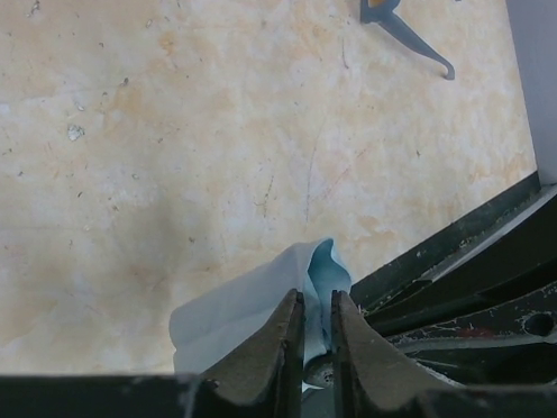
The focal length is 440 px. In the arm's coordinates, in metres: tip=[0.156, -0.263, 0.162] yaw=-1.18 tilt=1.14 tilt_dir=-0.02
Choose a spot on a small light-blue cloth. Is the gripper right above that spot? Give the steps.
Small light-blue cloth: at (211, 324)
Going straight down, the gripper lands at: (313, 302)
Offset right in the image: about -0.007 m
Offset up in the image: about -0.010 m
Image right, in the arm's axes = (cos(yaw), sin(yaw)) = (cos(-1.18), sin(-1.18)) = (0.381, -0.925)
Image up, in the arm's axes = (-sin(yaw), cos(yaw)) = (0.925, 0.381)
Move = offset right * image right + offset up * image up = -0.007 * (0.381, -0.925) + (-0.010) * (0.925, 0.381) = (-0.012, 0.003) m
Target = tip + move = (0.156, -0.263) + (-0.012, 0.003) = (0.144, -0.260) m
Distance to move = sqrt((-0.012)^2 + 0.003^2) = 0.012 m
Lined up (within 0.02 m)? 0.012 < 0.02, so yes
